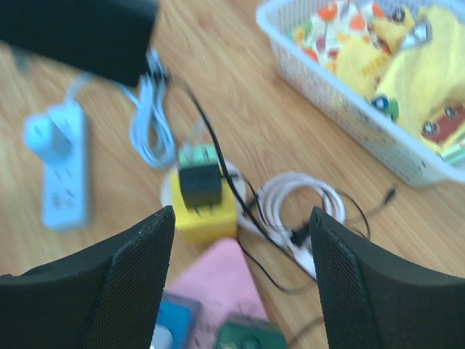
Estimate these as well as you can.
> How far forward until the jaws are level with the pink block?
About 3.6 cm.
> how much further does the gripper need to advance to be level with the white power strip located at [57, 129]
About 19.8 cm.
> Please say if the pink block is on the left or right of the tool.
Left.
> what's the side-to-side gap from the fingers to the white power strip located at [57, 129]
23.1 cm to the left.
